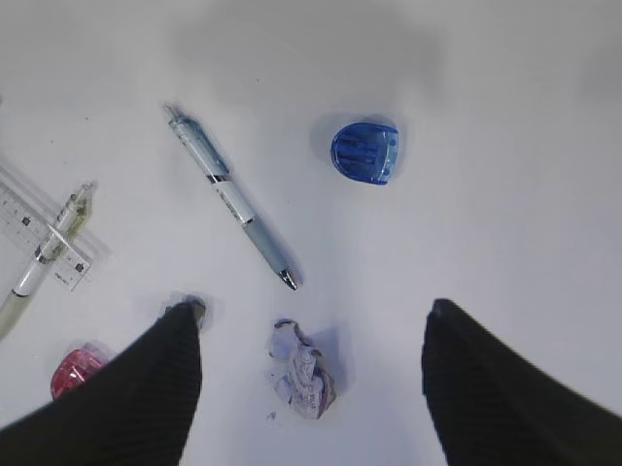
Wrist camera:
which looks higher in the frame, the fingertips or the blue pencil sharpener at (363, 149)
The blue pencil sharpener at (363, 149).
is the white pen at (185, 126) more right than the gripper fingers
No.
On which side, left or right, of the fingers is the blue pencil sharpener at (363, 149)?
Right.
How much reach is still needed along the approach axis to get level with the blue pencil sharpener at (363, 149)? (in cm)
18.4 centimeters.
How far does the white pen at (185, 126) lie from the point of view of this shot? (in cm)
31.4 centimeters.
